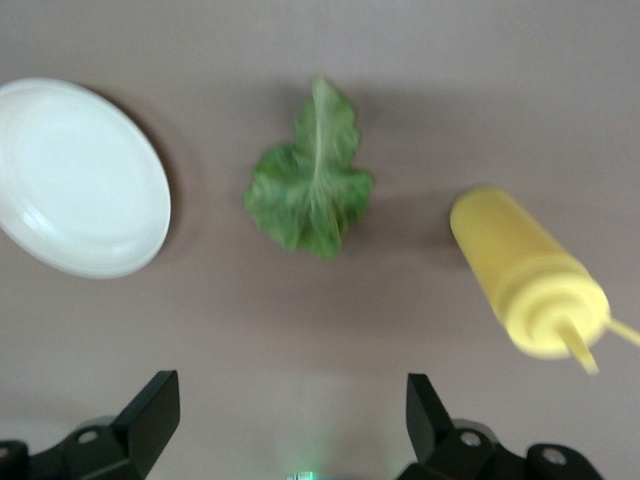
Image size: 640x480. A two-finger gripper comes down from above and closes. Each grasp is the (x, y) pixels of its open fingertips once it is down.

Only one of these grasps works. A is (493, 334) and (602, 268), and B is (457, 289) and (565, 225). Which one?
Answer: A

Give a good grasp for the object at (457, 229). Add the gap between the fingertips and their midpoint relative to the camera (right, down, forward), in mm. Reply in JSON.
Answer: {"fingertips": [[491, 336], [611, 272]], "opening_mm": 82, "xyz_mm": [146, 42, 248]}

